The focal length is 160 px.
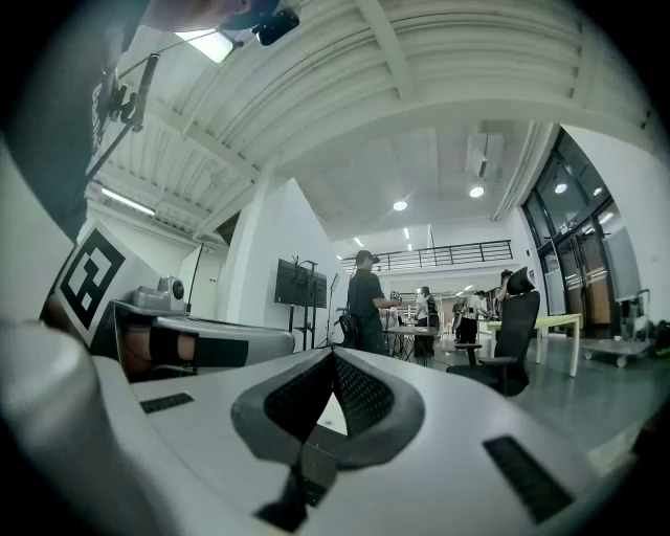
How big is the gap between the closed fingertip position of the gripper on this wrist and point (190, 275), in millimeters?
1691

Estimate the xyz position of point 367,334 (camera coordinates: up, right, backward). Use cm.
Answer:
(-56.9, 30.4, -138.1)

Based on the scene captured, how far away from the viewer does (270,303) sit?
2.24 m

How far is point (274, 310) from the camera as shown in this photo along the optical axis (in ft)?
7.48

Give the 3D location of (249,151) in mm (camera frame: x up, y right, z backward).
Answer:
(1386, -971, -1428)

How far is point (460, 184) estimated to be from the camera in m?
4.14

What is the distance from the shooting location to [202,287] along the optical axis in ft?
10.89

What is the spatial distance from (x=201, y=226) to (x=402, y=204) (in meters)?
5.66

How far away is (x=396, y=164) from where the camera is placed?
408.9cm

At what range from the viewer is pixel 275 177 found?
144.4 centimetres

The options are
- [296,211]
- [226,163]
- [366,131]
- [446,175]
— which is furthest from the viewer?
[446,175]

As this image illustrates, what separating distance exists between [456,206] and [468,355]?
5.81 m

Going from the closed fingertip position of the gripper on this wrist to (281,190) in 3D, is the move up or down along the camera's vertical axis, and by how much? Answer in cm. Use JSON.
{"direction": "up", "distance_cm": 90.9}

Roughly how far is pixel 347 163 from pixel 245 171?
3.64 m

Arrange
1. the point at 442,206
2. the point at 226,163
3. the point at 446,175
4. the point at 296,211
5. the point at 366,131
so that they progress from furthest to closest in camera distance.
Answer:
1. the point at 442,206
2. the point at 446,175
3. the point at 296,211
4. the point at 226,163
5. the point at 366,131

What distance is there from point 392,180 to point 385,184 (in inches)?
10.72

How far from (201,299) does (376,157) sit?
6.09 m

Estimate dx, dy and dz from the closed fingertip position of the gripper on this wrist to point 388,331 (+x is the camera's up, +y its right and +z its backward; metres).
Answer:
(-0.565, 0.574, -1.453)

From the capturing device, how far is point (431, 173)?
13.464 feet

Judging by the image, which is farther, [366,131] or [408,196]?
[408,196]

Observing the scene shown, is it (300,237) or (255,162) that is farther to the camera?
(300,237)

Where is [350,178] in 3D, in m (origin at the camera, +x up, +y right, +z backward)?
(3.069, 0.506, -4.734)

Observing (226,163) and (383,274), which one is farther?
(383,274)

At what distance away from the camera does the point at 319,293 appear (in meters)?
2.90

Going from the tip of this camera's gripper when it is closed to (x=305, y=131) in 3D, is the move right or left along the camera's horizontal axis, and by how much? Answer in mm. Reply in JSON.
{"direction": "left", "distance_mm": 294}

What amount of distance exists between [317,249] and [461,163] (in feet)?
16.30

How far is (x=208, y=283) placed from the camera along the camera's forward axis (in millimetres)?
3471
